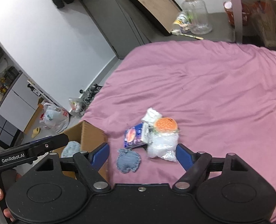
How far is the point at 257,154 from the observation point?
0.189 metres

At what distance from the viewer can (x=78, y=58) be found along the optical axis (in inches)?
51.70

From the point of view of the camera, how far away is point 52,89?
1180mm

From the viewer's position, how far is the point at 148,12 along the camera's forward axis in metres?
0.599

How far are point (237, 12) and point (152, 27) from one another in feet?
1.536

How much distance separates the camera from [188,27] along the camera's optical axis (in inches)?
23.48

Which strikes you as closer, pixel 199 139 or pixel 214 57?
pixel 199 139

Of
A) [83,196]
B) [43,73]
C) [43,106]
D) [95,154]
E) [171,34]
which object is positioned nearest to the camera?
[83,196]

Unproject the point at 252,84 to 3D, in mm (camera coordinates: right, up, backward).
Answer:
(297, 72, -268)

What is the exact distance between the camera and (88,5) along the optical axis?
1106 millimetres

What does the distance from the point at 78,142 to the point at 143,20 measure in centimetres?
66.8

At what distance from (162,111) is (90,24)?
1.476 m

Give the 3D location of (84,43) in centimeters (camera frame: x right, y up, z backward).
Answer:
(-58.4, 74.7, -131.3)

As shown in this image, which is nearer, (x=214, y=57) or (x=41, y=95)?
(x=214, y=57)

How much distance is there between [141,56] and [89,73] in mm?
1076

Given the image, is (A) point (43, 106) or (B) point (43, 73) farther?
(A) point (43, 106)

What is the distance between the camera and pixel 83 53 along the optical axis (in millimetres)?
1336

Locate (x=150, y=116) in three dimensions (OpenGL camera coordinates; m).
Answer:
(0.030, -0.010, -0.342)

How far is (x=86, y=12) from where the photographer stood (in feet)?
3.900

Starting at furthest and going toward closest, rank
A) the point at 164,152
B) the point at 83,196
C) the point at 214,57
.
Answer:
the point at 214,57, the point at 164,152, the point at 83,196

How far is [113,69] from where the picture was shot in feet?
5.266

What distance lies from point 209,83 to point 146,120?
0.202 metres

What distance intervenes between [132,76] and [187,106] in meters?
0.258
